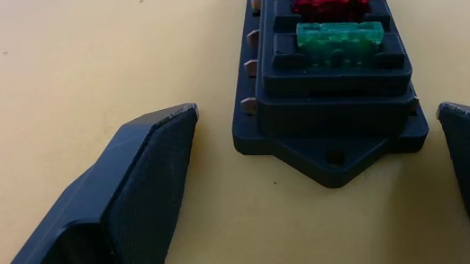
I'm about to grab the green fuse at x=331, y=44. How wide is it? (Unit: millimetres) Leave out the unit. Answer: 11
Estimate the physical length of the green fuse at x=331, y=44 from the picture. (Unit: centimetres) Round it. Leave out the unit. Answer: 2
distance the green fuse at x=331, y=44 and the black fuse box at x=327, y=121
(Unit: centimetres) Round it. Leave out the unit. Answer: 2
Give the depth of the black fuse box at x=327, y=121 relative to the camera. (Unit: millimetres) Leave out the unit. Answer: 89
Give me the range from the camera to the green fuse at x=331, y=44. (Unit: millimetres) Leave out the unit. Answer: 88
